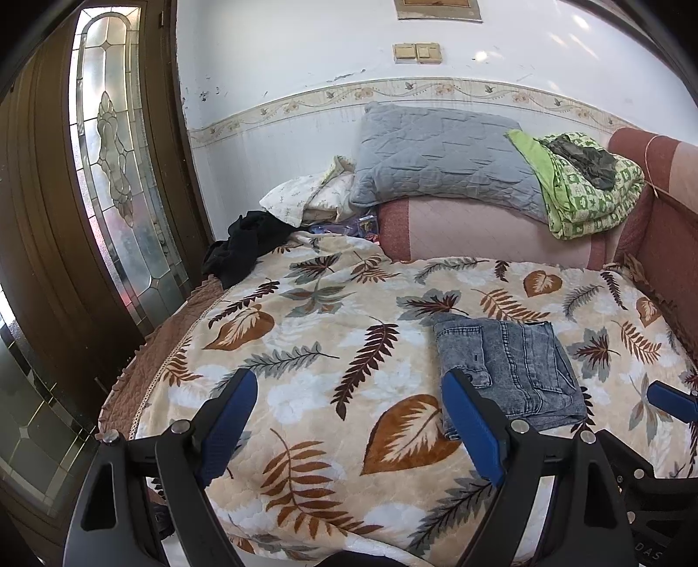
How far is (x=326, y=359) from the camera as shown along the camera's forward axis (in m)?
0.459

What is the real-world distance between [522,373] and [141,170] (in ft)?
4.393

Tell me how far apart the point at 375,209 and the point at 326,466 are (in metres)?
0.710

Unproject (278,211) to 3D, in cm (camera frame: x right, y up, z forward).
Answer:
(-22.6, 28.7, 81.8)

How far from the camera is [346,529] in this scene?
0.226 m

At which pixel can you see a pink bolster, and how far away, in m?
(480,235), 0.699 m

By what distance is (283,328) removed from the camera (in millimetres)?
540

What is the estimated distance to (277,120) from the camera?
2.993 ft

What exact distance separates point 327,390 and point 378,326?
177mm

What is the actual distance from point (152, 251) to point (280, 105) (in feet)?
2.658

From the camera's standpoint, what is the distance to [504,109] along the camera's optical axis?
66.6 centimetres

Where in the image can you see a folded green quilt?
(584, 196)

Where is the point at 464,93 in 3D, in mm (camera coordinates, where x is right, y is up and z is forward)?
(424, 748, 687)

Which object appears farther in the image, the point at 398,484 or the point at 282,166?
the point at 282,166

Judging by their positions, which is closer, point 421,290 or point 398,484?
point 398,484

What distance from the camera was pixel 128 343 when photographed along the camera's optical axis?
76.6cm

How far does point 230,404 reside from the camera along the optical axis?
89 millimetres

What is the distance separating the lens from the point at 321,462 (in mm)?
297

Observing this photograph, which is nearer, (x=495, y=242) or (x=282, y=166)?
(x=495, y=242)

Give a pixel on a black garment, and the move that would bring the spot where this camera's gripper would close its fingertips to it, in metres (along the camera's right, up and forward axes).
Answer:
[244,248], offset (-0.316, 0.190, 0.634)

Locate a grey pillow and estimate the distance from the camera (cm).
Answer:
(440,157), 65.0 cm
